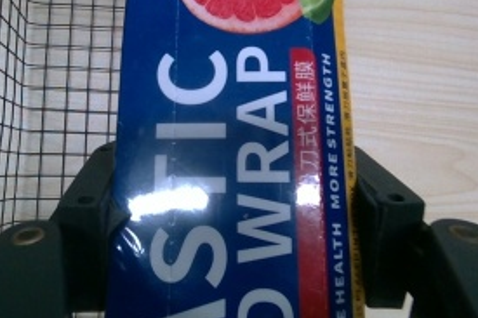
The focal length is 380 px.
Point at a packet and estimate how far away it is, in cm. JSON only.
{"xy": [235, 265], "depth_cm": 7.1}
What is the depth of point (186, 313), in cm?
6.9
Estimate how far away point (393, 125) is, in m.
0.253
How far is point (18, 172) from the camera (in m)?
0.221
